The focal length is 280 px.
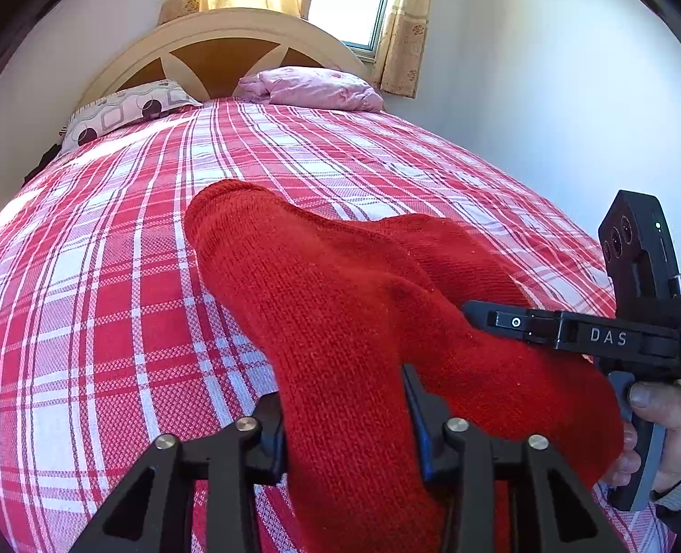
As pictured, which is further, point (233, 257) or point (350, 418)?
point (233, 257)

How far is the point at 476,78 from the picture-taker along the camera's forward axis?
1.396 m

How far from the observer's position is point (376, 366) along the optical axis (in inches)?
3.33

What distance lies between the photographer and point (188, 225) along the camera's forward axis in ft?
0.493

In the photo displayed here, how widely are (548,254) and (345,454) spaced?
385 millimetres

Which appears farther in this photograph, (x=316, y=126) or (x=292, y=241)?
(x=316, y=126)

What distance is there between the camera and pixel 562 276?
270 millimetres

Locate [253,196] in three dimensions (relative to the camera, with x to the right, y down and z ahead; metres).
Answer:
(-0.051, -0.047, 0.151)

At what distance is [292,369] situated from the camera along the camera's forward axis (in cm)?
8.2

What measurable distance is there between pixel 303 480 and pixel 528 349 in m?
0.137

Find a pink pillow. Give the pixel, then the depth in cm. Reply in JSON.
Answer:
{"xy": [310, 89], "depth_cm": 87.0}

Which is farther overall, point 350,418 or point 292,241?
point 292,241

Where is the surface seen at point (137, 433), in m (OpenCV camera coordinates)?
(-0.102, 0.074, 0.093)

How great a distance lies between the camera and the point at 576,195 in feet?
3.305

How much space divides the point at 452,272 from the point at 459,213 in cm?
19.0

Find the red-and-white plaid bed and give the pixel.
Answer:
[97,304]

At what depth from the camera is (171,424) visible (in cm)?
10.3

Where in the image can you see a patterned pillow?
(124,114)

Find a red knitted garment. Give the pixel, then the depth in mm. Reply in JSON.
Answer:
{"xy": [347, 304], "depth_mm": 96}

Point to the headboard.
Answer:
(219, 46)

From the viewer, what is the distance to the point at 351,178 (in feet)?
1.201

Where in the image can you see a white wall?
(551, 100)

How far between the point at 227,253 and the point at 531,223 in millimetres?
471
